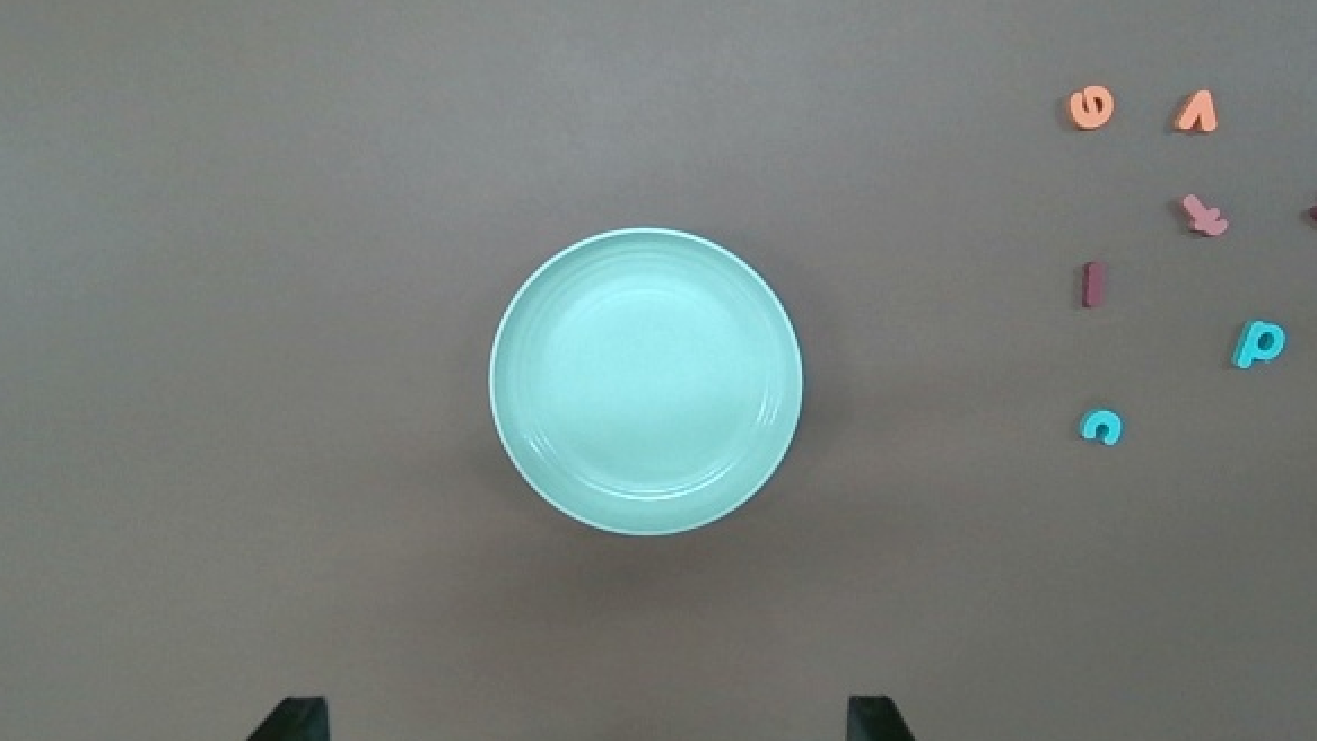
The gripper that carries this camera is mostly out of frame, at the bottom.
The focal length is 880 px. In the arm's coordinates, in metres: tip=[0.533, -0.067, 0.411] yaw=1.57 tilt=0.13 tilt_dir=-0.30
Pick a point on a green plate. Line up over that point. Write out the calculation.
Green plate: at (647, 380)
Spot straight below the gripper: (653, 349)
Gap right in the image ≈ -0.005 m
Gap up in the image ≈ -0.021 m
Image right, in the arm's axes = (cos(yaw), sin(yaw)) = (cos(1.57), sin(1.57)) = (0.001, 1.000)
Image up, in the arm's axes = (-sin(yaw), cos(yaw)) = (-1.000, 0.001)
Move = gap right × image right + gap up × image up = -0.005 × (0.001, 1.000) + (-0.021) × (-1.000, 0.001) = (0.021, -0.005) m
Target = tip + move = (0.533, -0.067) + (0.021, -0.005) = (0.554, -0.072) m
Distance to move = √(0.021² + (-0.005)²) = 0.022 m
Lined up before the move (within 0.02 m)? 0.022 ≥ 0.02, so no
